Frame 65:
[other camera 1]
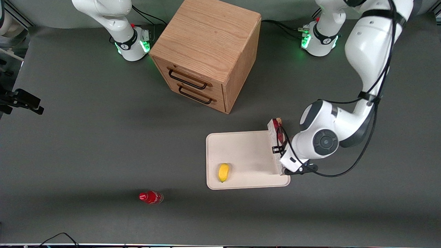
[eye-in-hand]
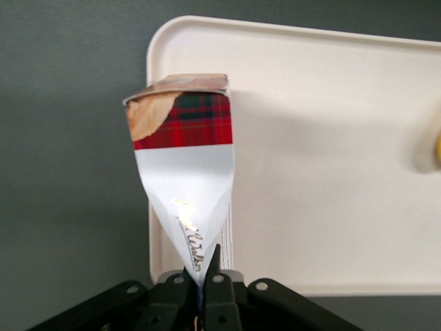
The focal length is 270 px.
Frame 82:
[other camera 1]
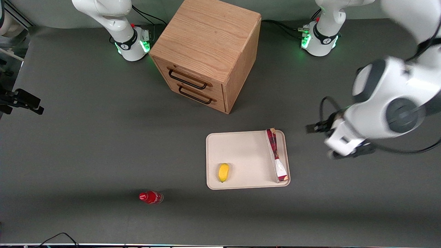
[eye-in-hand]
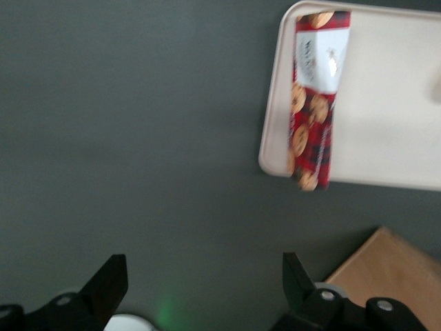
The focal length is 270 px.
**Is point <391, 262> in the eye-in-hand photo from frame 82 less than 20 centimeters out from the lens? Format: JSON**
{"value": false}

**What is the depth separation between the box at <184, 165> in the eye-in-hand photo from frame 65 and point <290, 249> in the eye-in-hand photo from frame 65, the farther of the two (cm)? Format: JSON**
{"value_cm": 17.0}

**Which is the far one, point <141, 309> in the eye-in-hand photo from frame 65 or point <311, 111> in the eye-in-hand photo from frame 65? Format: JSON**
{"value": "point <311, 111> in the eye-in-hand photo from frame 65"}

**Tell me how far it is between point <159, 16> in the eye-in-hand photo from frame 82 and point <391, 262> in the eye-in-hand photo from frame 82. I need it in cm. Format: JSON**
{"value_cm": 53.5}

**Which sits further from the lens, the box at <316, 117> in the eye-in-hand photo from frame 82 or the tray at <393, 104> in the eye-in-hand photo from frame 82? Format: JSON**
{"value": "tray"}

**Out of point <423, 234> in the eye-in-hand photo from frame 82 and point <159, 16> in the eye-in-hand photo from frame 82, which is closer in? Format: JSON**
{"value": "point <159, 16> in the eye-in-hand photo from frame 82"}

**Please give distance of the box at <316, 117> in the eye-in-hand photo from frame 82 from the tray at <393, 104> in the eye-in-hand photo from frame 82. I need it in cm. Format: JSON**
{"value_cm": 15.9}

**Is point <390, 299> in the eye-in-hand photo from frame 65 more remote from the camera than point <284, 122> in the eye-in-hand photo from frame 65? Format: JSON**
{"value": true}

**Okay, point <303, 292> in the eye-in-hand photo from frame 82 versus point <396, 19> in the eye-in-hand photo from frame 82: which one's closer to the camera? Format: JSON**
{"value": "point <303, 292> in the eye-in-hand photo from frame 82"}

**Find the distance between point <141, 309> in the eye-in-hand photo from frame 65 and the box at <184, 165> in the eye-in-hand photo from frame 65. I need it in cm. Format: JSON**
{"value_cm": 6.0}

